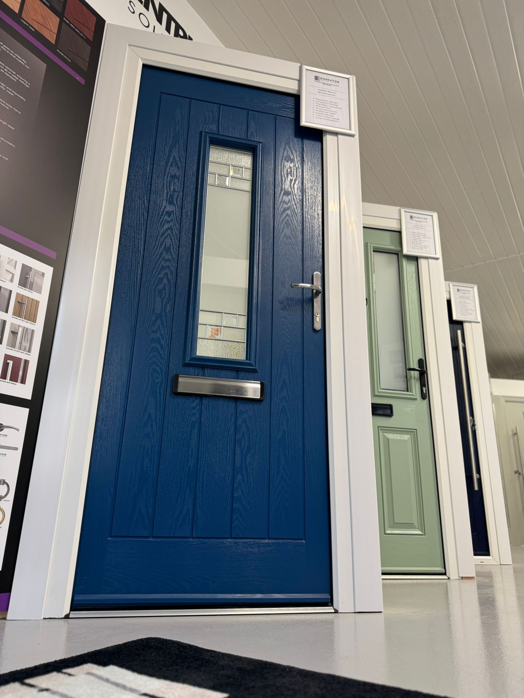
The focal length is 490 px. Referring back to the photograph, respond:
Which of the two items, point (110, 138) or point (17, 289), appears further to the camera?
point (110, 138)

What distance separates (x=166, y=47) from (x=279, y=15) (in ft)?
5.33

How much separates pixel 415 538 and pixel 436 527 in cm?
14

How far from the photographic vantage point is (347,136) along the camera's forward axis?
2166 millimetres

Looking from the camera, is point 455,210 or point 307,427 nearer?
point 307,427

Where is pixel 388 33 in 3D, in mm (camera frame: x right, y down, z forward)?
(840, -2093, 3268)

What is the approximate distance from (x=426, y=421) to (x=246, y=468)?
61.2 inches

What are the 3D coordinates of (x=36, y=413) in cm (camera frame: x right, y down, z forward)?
(-72, 21, 158)

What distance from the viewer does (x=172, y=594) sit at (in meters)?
1.54

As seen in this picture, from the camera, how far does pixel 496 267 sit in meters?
5.48

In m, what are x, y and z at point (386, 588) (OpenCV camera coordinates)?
(0.56, 1.08, 2.21)

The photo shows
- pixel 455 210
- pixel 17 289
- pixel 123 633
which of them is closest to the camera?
pixel 123 633

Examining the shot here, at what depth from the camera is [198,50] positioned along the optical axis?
6.75ft

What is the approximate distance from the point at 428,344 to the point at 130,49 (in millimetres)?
2205

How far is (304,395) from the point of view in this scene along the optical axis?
1.83 meters

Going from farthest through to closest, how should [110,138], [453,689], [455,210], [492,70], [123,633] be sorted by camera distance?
[455,210] → [492,70] → [110,138] → [123,633] → [453,689]

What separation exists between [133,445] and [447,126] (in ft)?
11.8

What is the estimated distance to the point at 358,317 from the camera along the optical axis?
1.93 metres

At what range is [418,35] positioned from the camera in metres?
3.26

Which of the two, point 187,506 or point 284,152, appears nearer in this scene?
point 187,506

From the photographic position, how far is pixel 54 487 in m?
1.53

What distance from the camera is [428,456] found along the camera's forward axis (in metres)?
2.83

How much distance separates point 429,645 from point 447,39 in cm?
356
